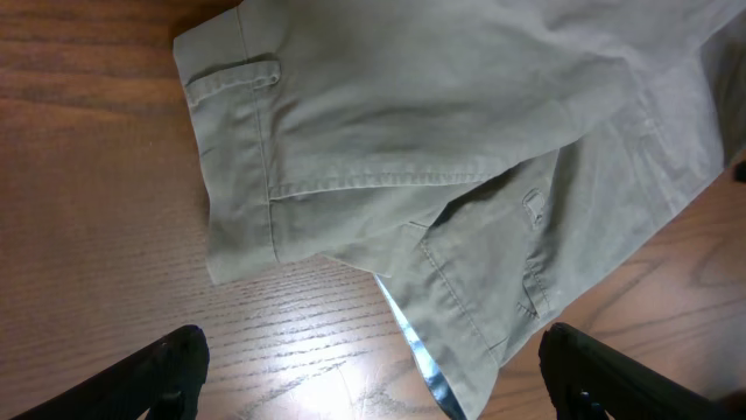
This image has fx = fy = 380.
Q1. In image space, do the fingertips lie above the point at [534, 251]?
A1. no

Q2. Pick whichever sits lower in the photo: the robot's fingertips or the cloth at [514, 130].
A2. the robot's fingertips

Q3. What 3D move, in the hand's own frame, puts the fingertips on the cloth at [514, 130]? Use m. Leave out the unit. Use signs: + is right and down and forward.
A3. 0.096, -0.007, 0.188

